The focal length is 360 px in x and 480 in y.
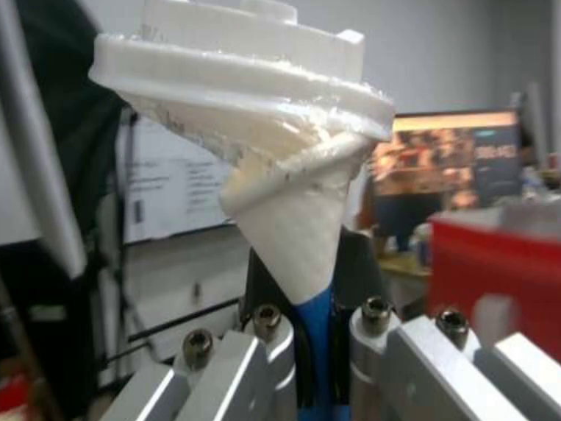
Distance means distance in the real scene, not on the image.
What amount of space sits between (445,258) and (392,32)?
3.739 m

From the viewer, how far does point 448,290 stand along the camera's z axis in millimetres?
380

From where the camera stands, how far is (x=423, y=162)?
4.747 feet

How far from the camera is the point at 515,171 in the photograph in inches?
56.00

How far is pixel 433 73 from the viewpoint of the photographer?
13.643 feet

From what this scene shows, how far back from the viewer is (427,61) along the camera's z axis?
409.0 centimetres

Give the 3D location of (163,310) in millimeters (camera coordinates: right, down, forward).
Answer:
(-838, 541, 2548)

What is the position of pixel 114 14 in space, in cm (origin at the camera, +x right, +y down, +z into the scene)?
(-104.5, -92.5, 219.7)

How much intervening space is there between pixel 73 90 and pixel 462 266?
3.289ft

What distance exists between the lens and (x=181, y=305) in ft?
8.666

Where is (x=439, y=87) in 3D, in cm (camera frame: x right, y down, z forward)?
(189.5, -109.6, 425.2)

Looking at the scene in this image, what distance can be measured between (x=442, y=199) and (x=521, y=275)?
1.225 m

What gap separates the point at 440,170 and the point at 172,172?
1620 mm

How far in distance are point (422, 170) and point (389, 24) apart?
262.7 cm

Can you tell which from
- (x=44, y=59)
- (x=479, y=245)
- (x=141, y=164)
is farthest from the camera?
(x=141, y=164)

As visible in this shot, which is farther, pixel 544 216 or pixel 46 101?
pixel 46 101

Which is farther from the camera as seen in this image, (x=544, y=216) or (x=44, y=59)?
(x=44, y=59)

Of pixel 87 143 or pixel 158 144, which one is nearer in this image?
pixel 87 143

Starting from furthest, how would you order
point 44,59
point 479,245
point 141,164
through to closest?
1. point 141,164
2. point 44,59
3. point 479,245

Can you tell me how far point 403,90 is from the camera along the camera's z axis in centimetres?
382.7

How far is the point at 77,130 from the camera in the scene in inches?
37.99

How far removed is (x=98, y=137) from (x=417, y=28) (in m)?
3.829

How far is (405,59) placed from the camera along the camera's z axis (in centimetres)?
383.6
